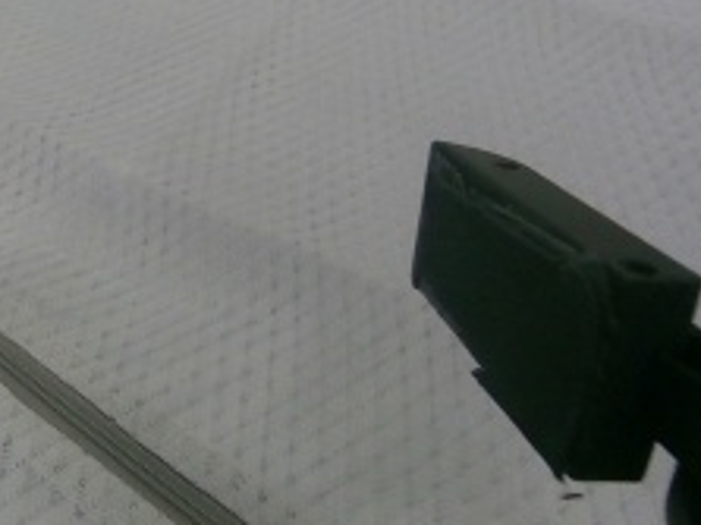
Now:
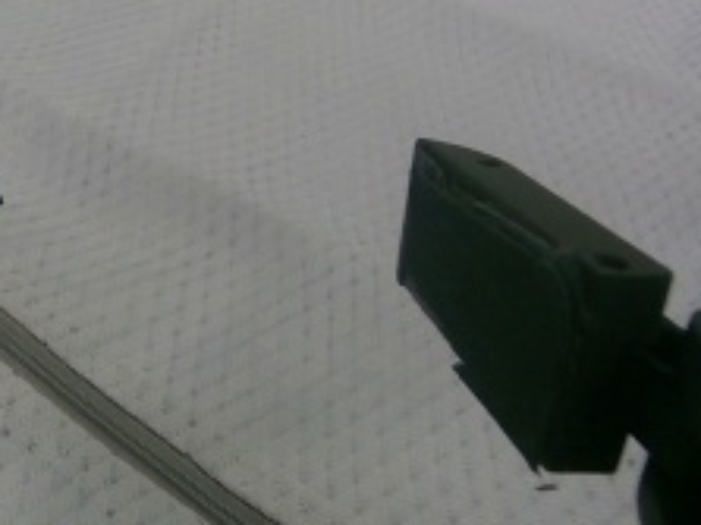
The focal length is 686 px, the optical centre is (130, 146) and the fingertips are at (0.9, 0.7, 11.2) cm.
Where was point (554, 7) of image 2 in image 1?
out of view
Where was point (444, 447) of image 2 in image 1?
[507, 498]
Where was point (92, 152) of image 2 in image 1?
[150, 210]
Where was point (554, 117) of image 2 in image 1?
[657, 115]
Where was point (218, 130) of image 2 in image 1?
[277, 171]
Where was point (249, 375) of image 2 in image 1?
[319, 441]
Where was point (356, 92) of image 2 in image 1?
[424, 111]
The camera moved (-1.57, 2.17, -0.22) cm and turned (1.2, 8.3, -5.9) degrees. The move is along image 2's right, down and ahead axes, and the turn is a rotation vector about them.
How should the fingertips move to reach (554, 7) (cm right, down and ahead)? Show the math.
In image 1: out of view, so can't triangulate
Depth by eye ≈ 30.1 cm
Right of the camera ≈ 18.8 cm
Down from the camera ≈ -6.2 cm
Offset = (right, down, depth) − fingertips = (18.8, -6.2, 30.1) − (0.9, 0.7, 11.2) = (17.9, -6.9, 18.9) cm
Between the fingers? no
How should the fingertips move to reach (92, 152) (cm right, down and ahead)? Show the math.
In image 1: (150, 210)
Lens distortion: small
With the camera's turn undone = (150, 210) rotated by (-1.2, -8.3, 5.9) degrees = (43, 222)
Parallax in y = 222 − 152 = 70 px
Pixels from centre = 222 − 146 = 76 px
Depth = (focal length × move down − pixels from centre × move ahead) ÷ parallax = (686 × 2.17 − 76 × (-0.22)) ÷ 70 = (1488.62 − (-16.72)) ÷ 70 = 1505.34 ÷ 70 = 21.5 cm
Right of the camera = (x − centre x) × depth ÷ focal length = (92 − 130) × 21.5 ÷ 686 = -1.2 cm
Down from the camera = (y − centre y) × depth ÷ focal length = (152 − 146) × 21.5 ÷ 686 = 0.2 cm
Offset = (right, down, depth) − fingertips = (-1.2, 0.2, 21.5) − (0.9, 0.7, 11.2) = (-2.1, -0.5, 10.3) cm
Between the fingers? no
